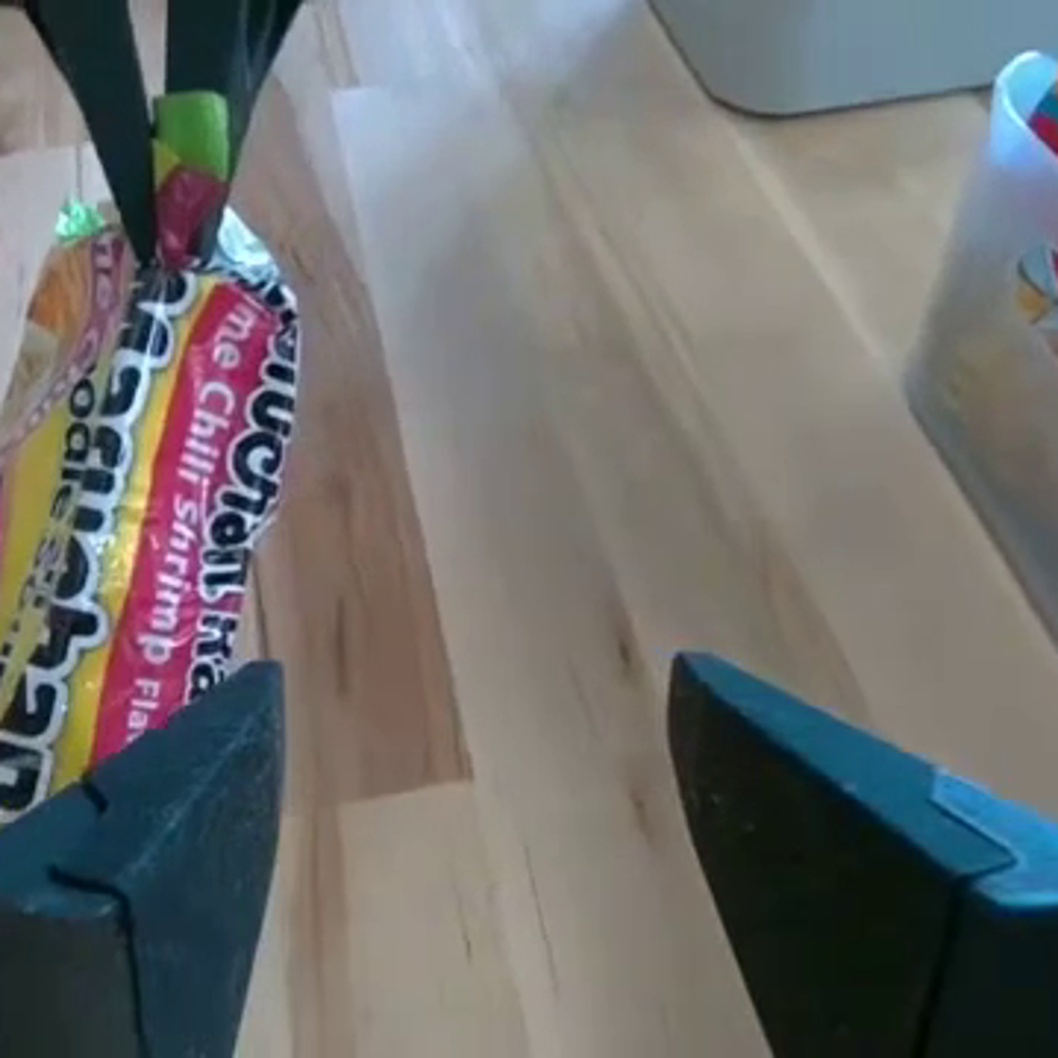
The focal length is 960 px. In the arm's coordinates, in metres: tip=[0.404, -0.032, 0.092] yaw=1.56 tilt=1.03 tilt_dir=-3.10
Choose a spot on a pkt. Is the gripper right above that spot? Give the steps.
Pkt: at (92, 545)
Going straight down, the gripper lands at: (491, 937)
Gap right in the image ≈ -0.052 m
Gap up in the image ≈ 0.025 m
Image right, in the arm's axes = (cos(yaw), sin(yaw)) = (cos(1.56), sin(1.56)) = (0.011, 1.000)
Image up, in the arm's axes = (-sin(yaw), cos(yaw)) = (-1.000, 0.011)
Move = gap right * image right + gap up * image up = -0.052 * (0.011, 1.000) + 0.025 * (-1.000, 0.011) = (-0.026, -0.052) m
Goal = tip + move = (0.404, -0.032) + (-0.026, -0.052) = (0.378, -0.084) m
Distance to move = sqrt((-0.026)^2 + (-0.052)^2) = 0.058 m
Lined up (within 0.02 m)? 0.058 >= 0.02, so no
